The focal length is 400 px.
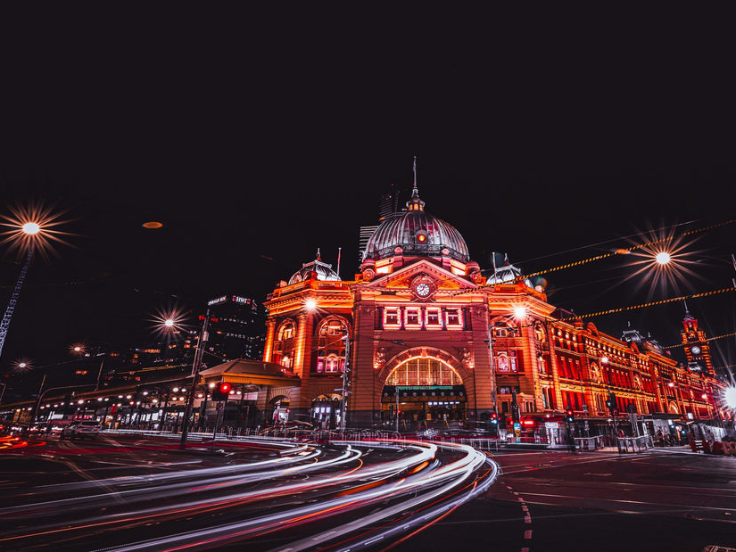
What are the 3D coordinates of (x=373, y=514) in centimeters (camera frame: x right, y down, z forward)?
(14, 430, 724)

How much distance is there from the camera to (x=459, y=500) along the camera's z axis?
9.31m

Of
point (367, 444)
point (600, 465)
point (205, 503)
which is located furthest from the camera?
point (367, 444)

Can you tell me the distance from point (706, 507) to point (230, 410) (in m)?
60.0

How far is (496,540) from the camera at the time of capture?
6.11m

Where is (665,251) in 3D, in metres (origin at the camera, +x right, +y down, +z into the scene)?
(14.62, -1.16, 18.13)

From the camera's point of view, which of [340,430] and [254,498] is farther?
[340,430]

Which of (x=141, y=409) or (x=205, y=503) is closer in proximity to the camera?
(x=205, y=503)

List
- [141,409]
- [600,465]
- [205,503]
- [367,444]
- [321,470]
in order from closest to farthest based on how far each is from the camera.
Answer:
[205,503]
[321,470]
[600,465]
[367,444]
[141,409]

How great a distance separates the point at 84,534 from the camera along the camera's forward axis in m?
6.36

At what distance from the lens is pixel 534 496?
33.5 feet

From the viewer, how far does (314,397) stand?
51407 mm

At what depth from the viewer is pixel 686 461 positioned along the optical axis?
19295 millimetres

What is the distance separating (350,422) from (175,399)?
41.8 m

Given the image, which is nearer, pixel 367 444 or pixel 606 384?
pixel 367 444

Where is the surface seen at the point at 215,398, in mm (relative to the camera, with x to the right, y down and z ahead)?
(-7598, 6255, 21459)

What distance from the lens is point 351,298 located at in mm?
56257

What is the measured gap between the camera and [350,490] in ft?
32.3

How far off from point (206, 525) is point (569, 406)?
62.2 metres

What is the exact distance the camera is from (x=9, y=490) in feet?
32.6

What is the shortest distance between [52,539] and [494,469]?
13115 mm

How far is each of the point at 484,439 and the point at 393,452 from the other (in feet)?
50.2

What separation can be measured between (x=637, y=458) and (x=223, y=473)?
2268cm
